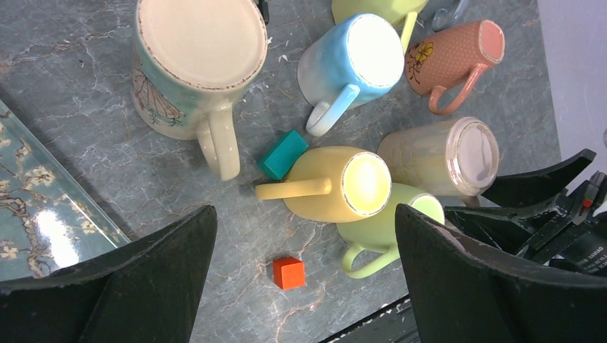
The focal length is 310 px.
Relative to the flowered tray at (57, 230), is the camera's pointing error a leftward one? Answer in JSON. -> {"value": "no"}
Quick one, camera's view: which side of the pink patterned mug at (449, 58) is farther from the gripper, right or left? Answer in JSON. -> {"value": "right"}
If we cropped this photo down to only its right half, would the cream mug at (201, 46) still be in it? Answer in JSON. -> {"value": "no"}
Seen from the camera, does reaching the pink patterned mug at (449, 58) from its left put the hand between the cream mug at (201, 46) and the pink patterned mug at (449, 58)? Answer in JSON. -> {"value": "yes"}
